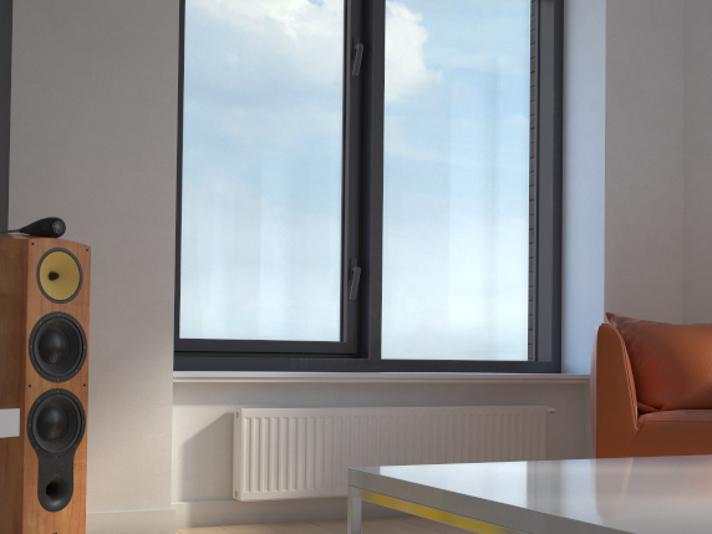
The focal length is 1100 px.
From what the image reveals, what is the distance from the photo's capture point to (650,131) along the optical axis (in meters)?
5.09

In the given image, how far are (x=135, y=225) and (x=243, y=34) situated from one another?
1159 mm

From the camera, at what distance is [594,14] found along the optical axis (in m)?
5.12

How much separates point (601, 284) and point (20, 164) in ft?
8.27

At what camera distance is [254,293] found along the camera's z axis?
4.77 m

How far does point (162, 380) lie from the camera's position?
13.5 feet

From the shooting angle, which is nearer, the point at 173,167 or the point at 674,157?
the point at 173,167

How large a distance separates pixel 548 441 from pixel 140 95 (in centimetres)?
232

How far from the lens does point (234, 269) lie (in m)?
4.74

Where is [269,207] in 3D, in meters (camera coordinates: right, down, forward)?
(-0.37, -0.26, 4.83)

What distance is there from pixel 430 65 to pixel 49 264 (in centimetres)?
234

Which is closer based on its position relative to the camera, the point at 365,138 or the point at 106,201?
the point at 106,201

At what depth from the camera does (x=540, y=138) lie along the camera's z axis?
5.39 m

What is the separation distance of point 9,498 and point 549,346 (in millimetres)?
2730

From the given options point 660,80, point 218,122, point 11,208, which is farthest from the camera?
point 660,80

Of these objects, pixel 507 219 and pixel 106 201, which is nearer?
pixel 106 201

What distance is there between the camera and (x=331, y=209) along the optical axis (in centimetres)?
494

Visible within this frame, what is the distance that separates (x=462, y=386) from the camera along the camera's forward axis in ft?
15.7

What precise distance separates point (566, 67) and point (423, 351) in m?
1.53

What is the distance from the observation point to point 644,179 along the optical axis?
16.6 feet

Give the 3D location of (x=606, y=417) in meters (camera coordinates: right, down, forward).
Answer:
(0.89, 0.53, 3.84)

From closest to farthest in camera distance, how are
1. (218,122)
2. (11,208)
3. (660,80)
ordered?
(11,208) < (218,122) < (660,80)

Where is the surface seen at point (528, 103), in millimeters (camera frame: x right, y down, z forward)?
(841, -792, 5390)
